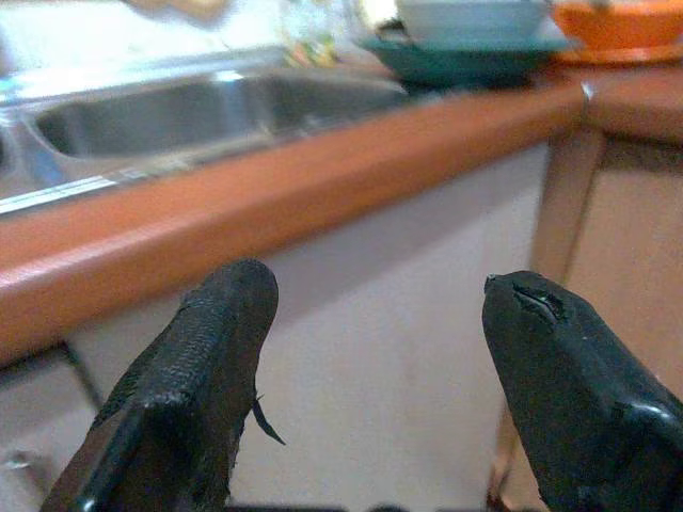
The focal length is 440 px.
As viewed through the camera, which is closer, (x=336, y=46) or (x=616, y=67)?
(x=616, y=67)

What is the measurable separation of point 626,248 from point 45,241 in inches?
19.55

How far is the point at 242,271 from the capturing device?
9.5cm

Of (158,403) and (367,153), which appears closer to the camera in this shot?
(158,403)

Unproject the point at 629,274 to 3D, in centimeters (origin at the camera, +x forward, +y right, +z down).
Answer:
(45.4, 30.1, 1.6)

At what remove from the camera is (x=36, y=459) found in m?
0.214

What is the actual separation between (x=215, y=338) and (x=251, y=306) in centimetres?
1.8

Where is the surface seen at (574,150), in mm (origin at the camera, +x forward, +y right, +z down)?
(444, 238, -112)

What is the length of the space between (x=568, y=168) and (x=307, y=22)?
17.93 inches

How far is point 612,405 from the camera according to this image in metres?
0.058

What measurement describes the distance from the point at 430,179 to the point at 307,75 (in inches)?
15.60

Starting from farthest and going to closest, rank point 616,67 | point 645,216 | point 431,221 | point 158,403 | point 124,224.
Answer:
point 616,67, point 645,216, point 431,221, point 124,224, point 158,403

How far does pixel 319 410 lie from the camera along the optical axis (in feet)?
1.190

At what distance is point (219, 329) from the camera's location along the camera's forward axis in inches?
2.76

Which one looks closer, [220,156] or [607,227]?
[220,156]

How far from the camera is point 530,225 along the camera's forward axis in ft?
1.589

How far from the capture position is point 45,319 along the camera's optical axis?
175 mm

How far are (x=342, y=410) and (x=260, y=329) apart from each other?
0.315 metres

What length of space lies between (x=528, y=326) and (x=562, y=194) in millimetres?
456

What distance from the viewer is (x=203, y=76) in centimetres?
65.2

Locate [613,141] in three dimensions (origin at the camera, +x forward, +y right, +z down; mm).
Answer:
(417, 261, -115)

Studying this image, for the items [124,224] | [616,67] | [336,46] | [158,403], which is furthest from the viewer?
[336,46]

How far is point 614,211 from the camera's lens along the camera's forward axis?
444 millimetres
